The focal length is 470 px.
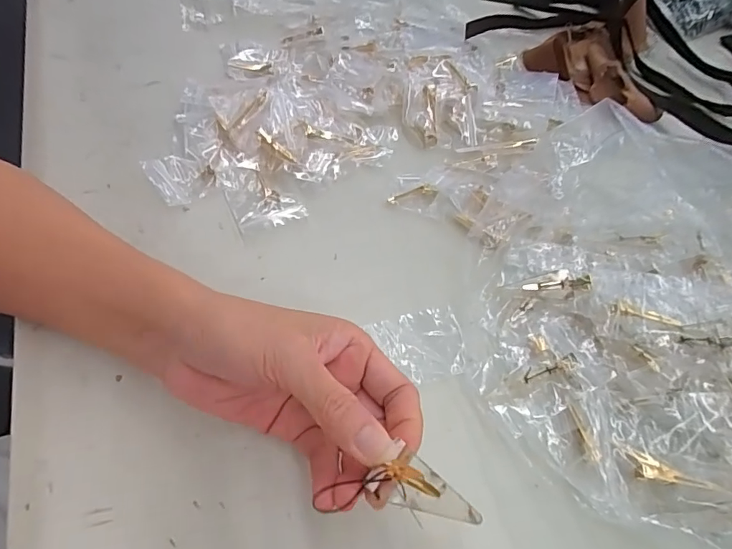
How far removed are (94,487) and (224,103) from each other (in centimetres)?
28.8

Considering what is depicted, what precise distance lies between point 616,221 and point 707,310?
9.0 cm

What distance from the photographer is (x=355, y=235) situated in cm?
34.8

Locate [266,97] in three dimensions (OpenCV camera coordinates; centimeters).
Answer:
(-8.2, -14.6, 38.6)

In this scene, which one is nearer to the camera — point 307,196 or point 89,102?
point 307,196

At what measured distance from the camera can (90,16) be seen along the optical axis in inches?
18.69

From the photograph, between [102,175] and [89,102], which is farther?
[89,102]

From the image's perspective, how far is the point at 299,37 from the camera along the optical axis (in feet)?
1.520

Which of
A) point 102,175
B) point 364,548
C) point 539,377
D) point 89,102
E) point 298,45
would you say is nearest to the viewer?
point 364,548

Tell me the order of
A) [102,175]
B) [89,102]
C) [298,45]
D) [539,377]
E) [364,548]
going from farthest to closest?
[298,45] → [89,102] → [102,175] → [539,377] → [364,548]

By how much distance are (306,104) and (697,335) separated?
12.70 inches

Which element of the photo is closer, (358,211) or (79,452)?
(79,452)

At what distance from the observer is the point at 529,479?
26.9 centimetres

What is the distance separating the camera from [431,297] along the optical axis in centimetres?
32.5

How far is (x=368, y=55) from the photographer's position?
44.4 cm

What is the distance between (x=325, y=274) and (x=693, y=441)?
245mm

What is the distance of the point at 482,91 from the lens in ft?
1.377

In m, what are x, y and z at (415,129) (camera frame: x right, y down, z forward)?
(0.043, -0.127, 0.407)

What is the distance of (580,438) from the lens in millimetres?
275

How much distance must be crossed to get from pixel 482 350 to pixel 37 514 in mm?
263

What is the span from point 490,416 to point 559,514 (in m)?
0.063

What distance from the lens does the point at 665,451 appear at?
0.266 metres

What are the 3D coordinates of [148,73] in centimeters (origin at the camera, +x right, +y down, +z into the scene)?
(-20.0, -18.5, 42.8)
